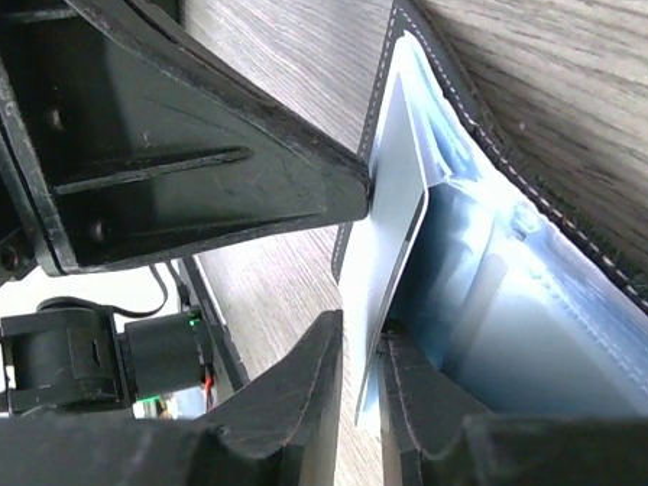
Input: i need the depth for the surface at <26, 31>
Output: 5.3 in
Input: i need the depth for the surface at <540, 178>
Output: 4.1 in
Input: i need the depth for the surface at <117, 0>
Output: 5.4 in
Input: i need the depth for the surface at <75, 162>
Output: 5.8 in
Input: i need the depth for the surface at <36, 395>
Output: 15.0 in
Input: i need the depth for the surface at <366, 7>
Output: 6.5 in
